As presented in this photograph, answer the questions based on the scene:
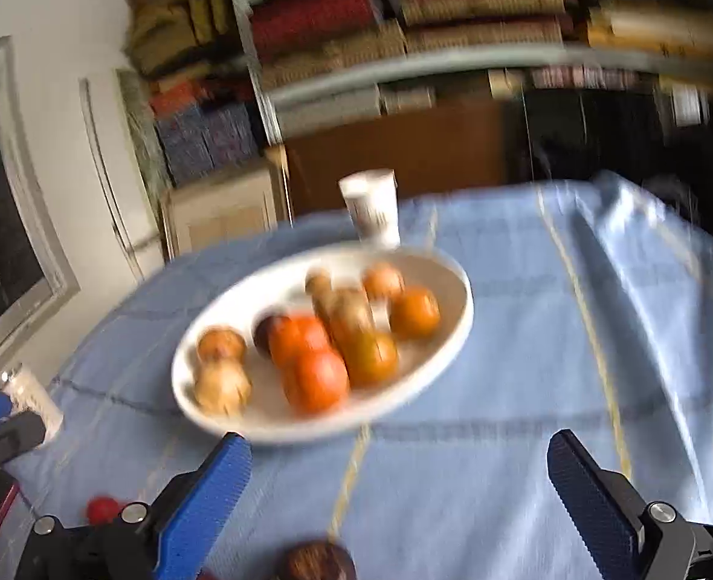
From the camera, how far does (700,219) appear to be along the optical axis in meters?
0.857

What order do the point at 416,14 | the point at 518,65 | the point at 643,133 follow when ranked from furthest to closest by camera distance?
the point at 518,65
the point at 416,14
the point at 643,133

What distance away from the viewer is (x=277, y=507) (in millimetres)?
187

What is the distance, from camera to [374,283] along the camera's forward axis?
32.8 centimetres

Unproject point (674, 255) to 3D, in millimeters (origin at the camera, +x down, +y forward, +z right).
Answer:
(-48, 285, 330)

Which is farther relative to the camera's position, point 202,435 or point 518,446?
point 202,435

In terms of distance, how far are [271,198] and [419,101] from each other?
639mm

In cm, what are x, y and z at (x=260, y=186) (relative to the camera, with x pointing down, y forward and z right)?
(-39.4, 134.5, -36.7)

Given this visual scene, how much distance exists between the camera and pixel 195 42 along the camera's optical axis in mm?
1225

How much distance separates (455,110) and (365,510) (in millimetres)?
1214

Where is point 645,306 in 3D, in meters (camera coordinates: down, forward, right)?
(0.007, 0.245, 0.242)

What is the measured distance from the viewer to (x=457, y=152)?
3.810ft

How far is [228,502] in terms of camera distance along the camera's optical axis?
8.9 cm

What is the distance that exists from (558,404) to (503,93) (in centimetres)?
122.6

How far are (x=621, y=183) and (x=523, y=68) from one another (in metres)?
0.910

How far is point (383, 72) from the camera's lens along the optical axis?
111.7 cm

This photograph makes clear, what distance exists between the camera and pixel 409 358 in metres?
0.263

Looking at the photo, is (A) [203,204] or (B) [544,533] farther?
(A) [203,204]

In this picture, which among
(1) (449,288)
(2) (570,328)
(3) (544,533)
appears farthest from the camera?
(1) (449,288)

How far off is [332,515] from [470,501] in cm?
7.5

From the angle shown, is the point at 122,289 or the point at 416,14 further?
the point at 122,289

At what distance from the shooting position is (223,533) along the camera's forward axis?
17.7 centimetres

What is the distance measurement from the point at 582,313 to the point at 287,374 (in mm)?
233
